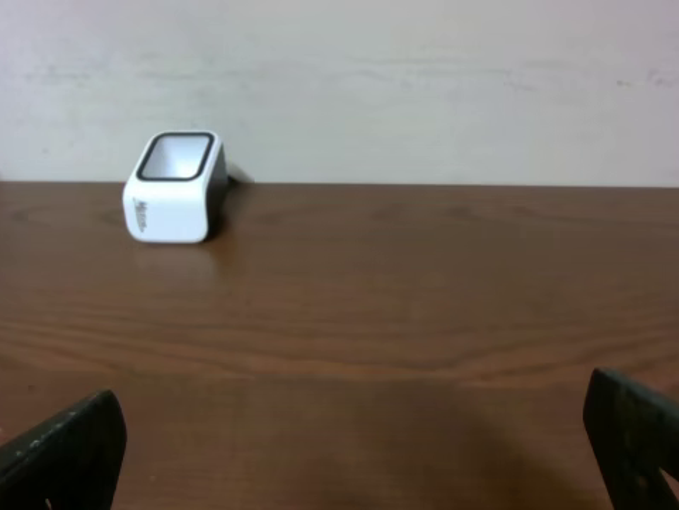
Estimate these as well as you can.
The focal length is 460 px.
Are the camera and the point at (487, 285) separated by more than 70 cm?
no

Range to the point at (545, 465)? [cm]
About 26.3 cm.

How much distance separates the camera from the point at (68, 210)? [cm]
Looks like 56.2 cm.

